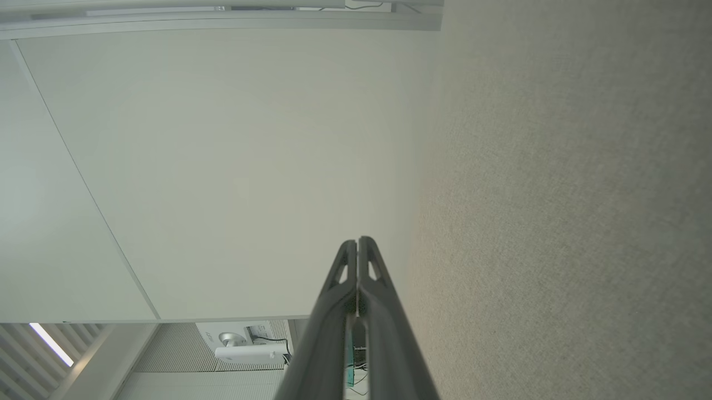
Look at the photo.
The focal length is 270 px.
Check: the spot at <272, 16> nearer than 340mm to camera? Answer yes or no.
no
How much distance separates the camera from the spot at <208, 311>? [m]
0.93
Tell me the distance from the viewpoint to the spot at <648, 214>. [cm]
12
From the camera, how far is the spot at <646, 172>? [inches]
5
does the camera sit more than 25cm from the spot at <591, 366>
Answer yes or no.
no
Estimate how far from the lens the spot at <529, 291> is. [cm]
19
